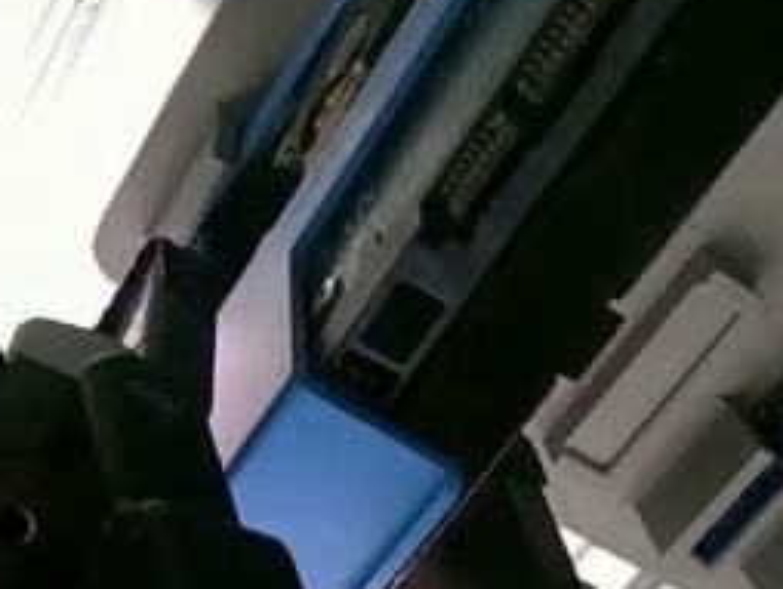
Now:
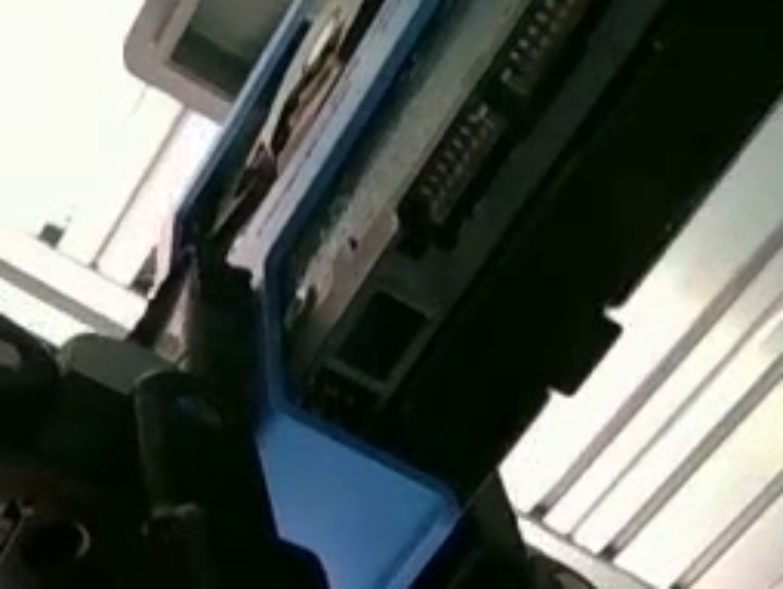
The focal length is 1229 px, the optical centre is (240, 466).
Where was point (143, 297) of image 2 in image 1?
hidden
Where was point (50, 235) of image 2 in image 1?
hidden
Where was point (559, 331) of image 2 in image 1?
moved
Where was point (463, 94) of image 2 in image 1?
moved
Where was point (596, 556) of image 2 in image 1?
out of view
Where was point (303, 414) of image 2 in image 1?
moved
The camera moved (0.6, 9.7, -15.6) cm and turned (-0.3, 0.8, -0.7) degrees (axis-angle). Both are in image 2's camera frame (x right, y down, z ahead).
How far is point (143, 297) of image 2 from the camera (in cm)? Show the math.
In image 1: hidden, so can't triangulate
Depth by eye ≈ 48.9 cm
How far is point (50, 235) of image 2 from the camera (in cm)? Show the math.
In image 1: hidden, so can't triangulate
Depth by eye ≈ 47.8 cm
